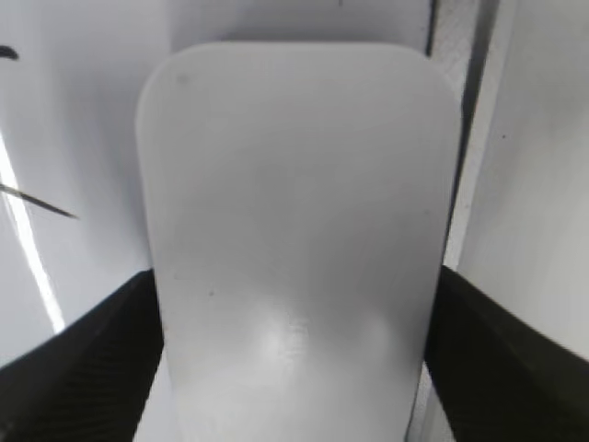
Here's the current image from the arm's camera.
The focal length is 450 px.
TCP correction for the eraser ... Right by 0.0 cm / up by 3.2 cm.
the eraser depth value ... 9.5 cm.
